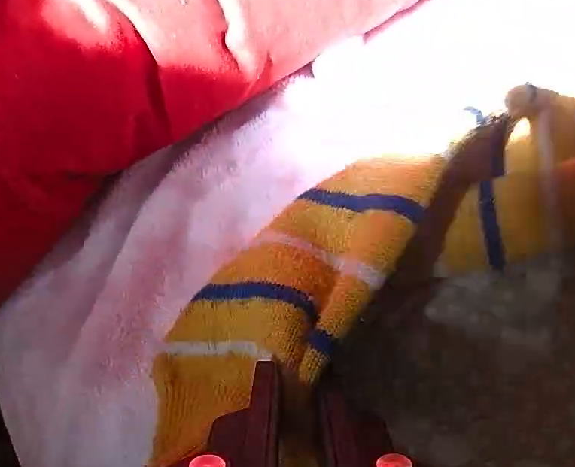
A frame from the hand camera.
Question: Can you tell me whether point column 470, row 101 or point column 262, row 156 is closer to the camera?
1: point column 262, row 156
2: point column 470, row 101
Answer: 2

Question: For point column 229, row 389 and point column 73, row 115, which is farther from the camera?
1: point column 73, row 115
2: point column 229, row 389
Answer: 1

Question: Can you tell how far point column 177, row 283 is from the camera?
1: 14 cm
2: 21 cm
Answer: 2

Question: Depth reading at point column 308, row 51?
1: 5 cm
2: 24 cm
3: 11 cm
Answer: 2

